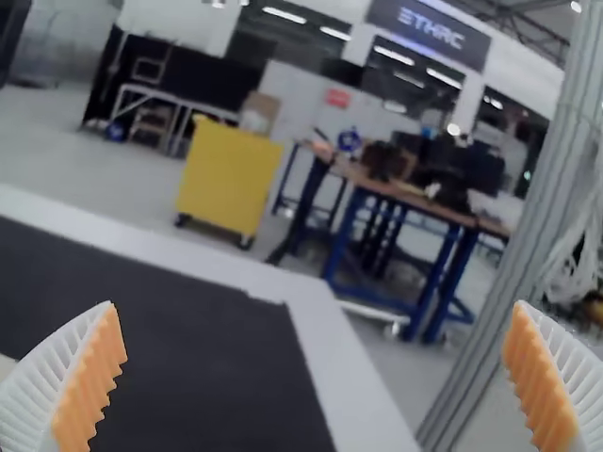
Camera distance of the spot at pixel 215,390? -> Its depth is about 0.595 m.
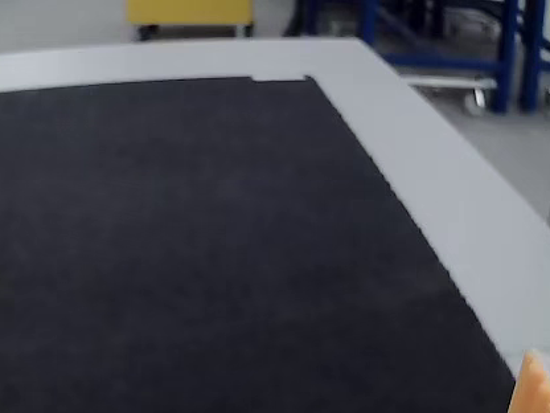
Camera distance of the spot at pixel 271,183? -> Its depth is about 0.637 m.
